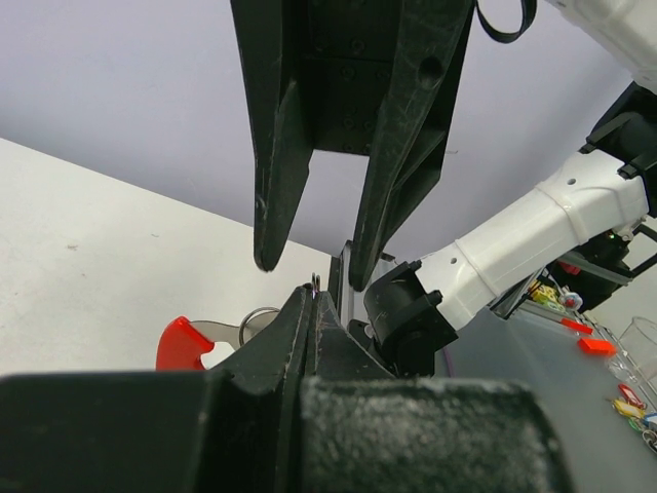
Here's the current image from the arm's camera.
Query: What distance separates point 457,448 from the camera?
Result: 3.0 cm
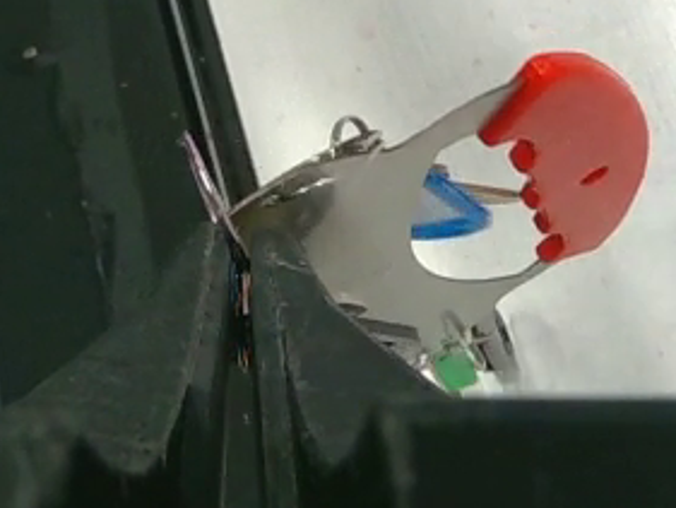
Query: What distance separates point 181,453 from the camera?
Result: 6.8 cm
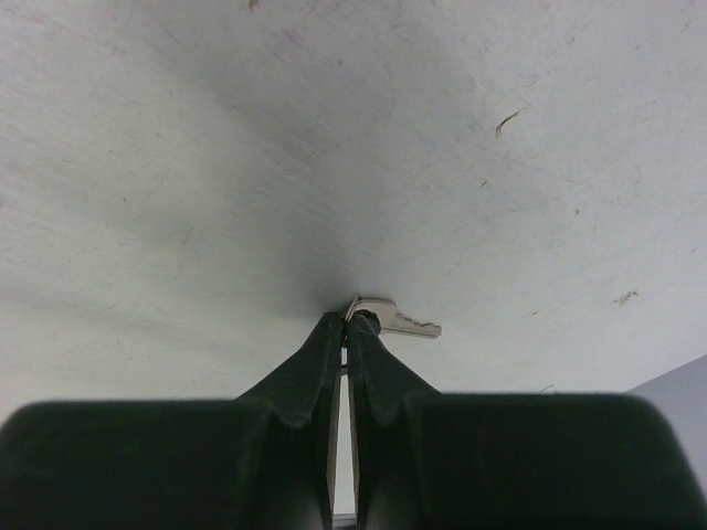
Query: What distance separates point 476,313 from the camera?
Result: 17.9 cm
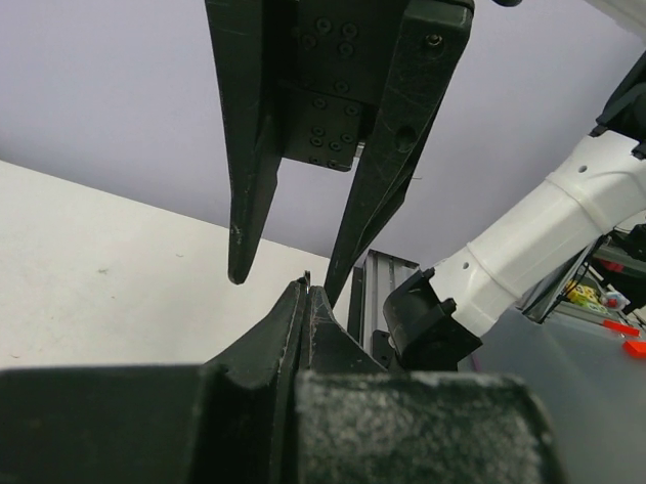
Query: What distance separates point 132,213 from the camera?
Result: 62.0 cm
